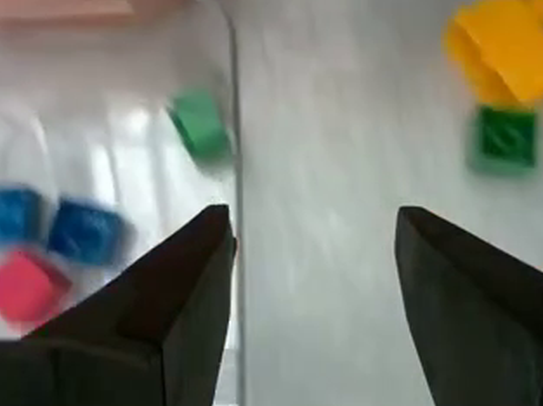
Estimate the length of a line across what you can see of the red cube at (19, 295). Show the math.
Physical size ≈ 3.4 cm
Endpoints: (0, 315), (51, 264)
Apparent size = sqrt((51 - 0)^2 + (315 - 264)^2) = 72 px
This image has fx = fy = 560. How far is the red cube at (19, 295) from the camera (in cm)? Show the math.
Depth = focal length * physical size / apparent size = 560 * 3.4 / 72 = 26.4 cm
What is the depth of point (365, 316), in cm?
29.6
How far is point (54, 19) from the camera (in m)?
0.357
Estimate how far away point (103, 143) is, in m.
0.339
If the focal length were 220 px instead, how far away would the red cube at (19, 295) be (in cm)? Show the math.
Depth = focal length * physical size / apparent size = 220 * 3.4 / 72 = 10.4 cm
